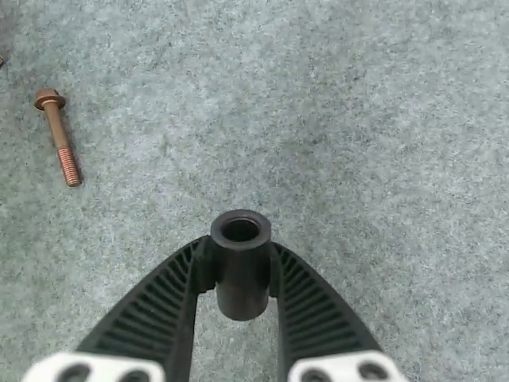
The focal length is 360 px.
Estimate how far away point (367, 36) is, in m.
0.266
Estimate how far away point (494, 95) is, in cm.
24.7
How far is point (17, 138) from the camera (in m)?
0.275
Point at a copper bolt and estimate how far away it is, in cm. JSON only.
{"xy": [50, 101], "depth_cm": 26.6}
